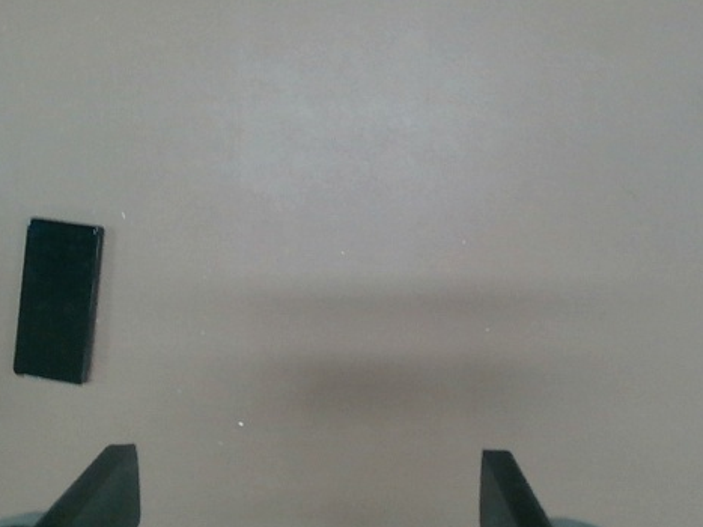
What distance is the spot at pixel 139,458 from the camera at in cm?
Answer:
59.1 cm
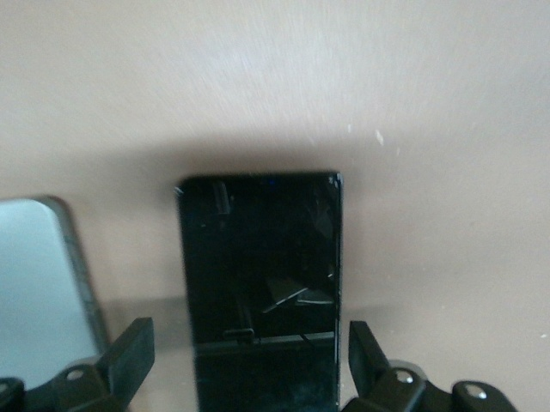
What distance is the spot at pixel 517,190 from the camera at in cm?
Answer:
15.3 cm
